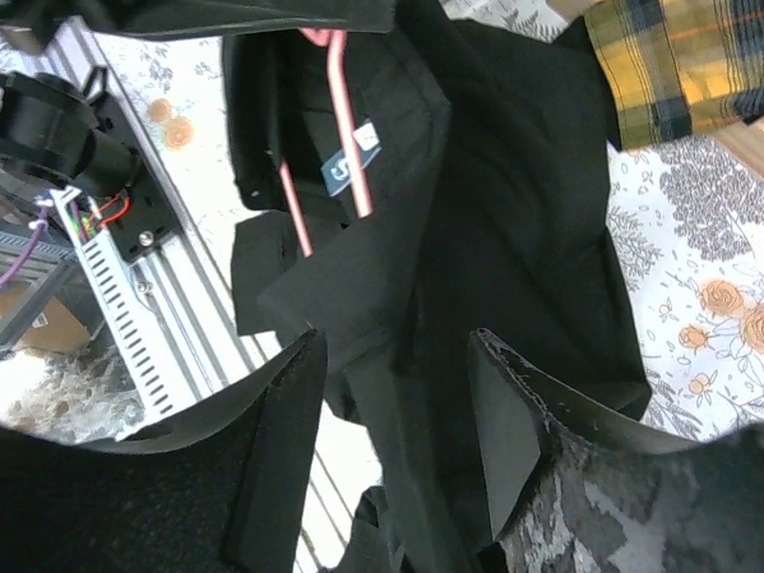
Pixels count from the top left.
Question: The small blue label at pixel (x=334, y=170), relative to the gripper: left side or right side? Tell me briefly.
Answer: The small blue label at pixel (x=334, y=170)? left.

Question: I want to know the distance between the gripper fingertips and the yellow plaid shirt at pixel (x=699, y=46). Roughly is fine. Tell me briefly.
Answer: 35 centimetres in a straight line.

Question: Tell me how far into the scene the small blue label at pixel (x=334, y=170) sits, measured from the camera. Roughly is fine. Answer in a sentence.
Answer: I'd estimate 21 centimetres.

